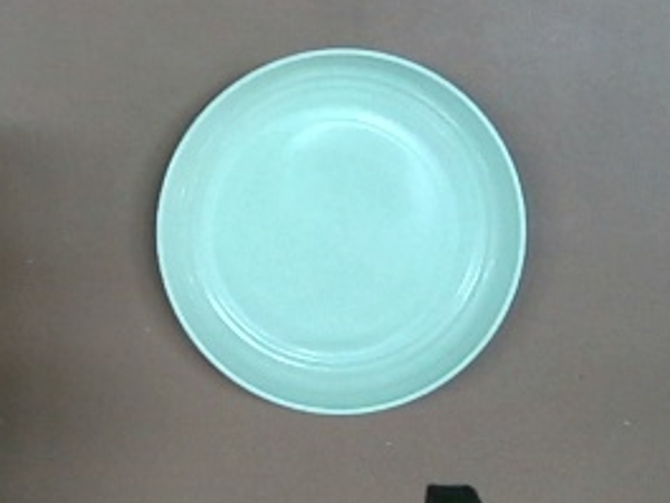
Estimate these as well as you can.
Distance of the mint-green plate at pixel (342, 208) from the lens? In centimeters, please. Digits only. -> 54.8
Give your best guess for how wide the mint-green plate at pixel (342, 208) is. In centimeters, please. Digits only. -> 20.0
